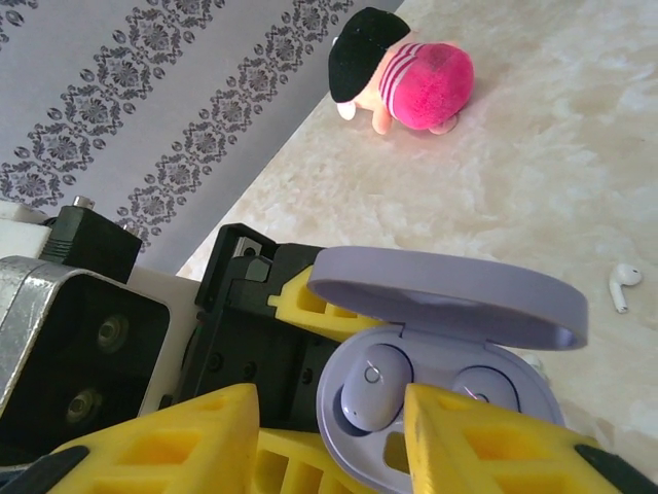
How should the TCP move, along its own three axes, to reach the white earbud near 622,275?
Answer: Right 19.3 cm / down 6.1 cm / forward 16.3 cm
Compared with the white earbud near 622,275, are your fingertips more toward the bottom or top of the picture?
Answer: Bottom
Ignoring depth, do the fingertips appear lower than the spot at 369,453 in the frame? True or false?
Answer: False
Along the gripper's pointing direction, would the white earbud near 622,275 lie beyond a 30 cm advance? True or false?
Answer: False
